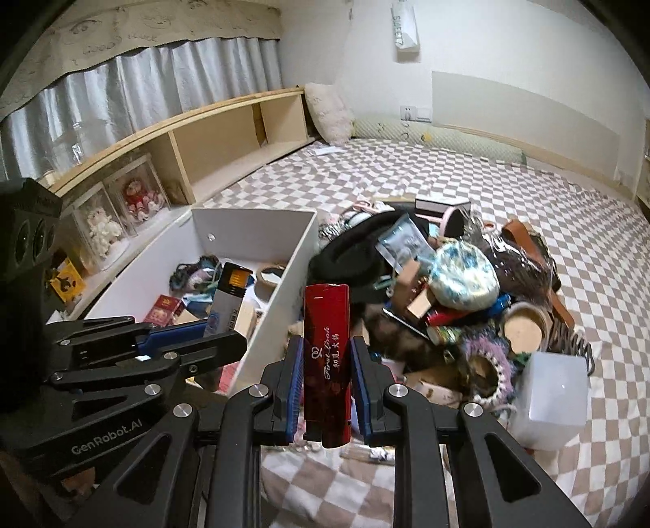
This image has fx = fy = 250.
Q1. By what amount is the spot at [376, 457] deeper than the red lighter seen at [327, 361]? (Unit: centimeters) No need to be exact.
A1. About 9 cm.

Q2. By what amount is the spot at [267, 74] deeper than the spot at [184, 177]? (Unit: centimeters) No need to be exact.
A2. About 43 cm.

Q3. By what amount is the spot at [298, 211] deeper than the spot at [490, 249]? (Unit: centimeters) No need to be exact.
A3. About 11 cm.

Q4. What's the depth to the spot at [187, 263]? (Unit: centimeters) No need to be exact.
A4. About 44 cm.

Q5. Distance of the spot at [264, 301] from the lens? (Unit: centimeters) No need to be exact.
A5. About 39 cm.

Q6. How distant is the spot at [298, 211] from the red lighter seen at [327, 361]? (Unit: centimeters) No need to be exact.
A6. About 32 cm.

Q7. What's the spatial distance between the spot at [376, 457] and the spot at [187, 263]? (Unit: centimeters) No need to be exact.
A7. About 46 cm.

